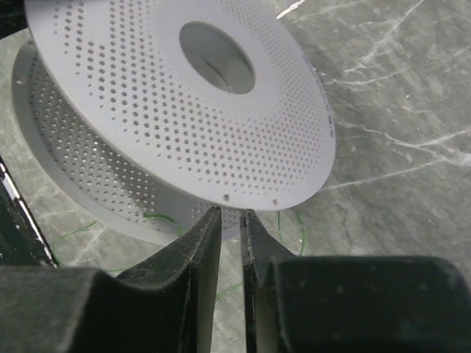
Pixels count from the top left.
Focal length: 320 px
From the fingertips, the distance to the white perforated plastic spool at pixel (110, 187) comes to 3 inches.
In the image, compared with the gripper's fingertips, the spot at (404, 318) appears lower.
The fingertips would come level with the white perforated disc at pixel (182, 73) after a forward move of 2 inches.
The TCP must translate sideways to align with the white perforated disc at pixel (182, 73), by 1 inch to the left.
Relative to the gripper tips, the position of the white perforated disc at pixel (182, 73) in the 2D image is higher.
